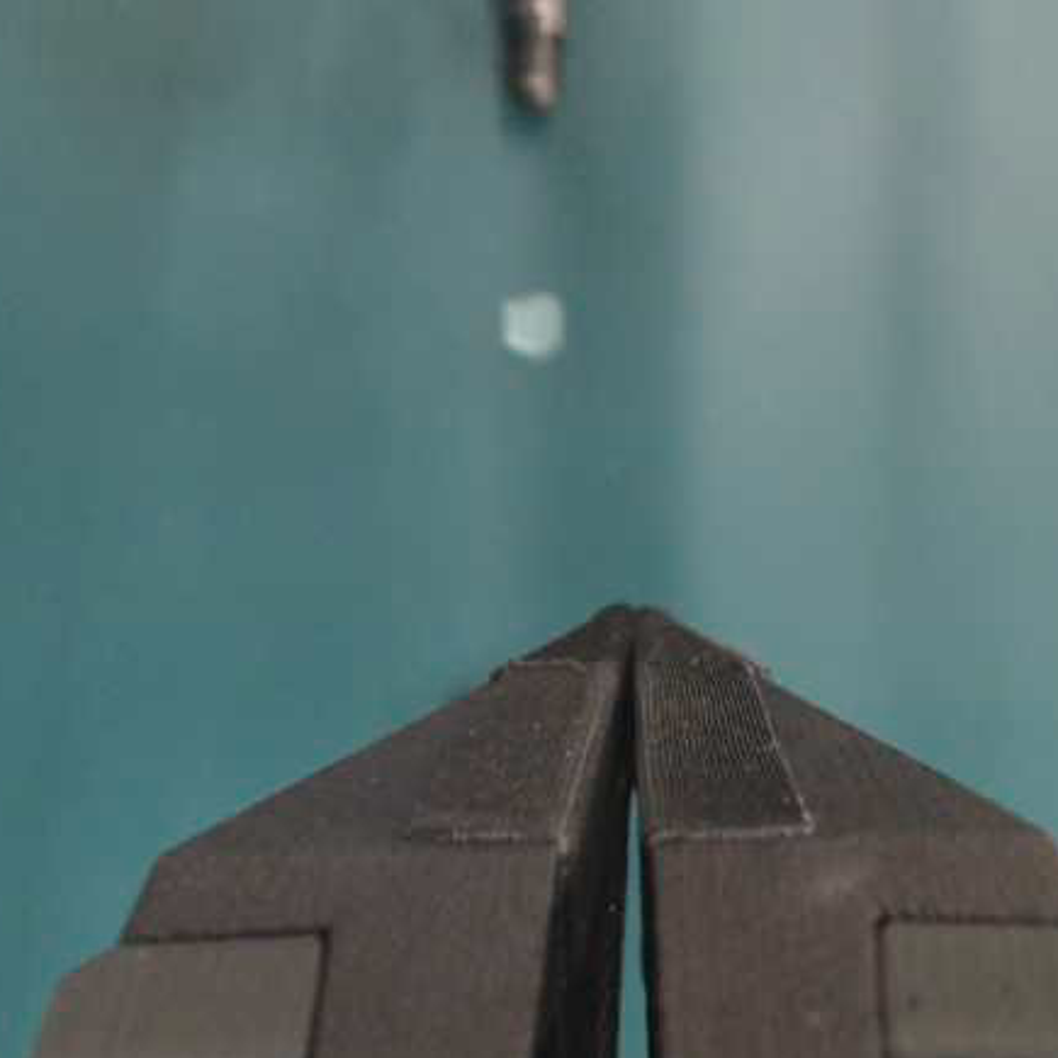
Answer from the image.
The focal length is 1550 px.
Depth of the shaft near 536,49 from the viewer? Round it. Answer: 35 centimeters
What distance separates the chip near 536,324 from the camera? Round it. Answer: 32 centimeters
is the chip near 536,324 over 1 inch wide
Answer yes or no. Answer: no
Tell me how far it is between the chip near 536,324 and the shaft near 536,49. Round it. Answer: 7 centimeters
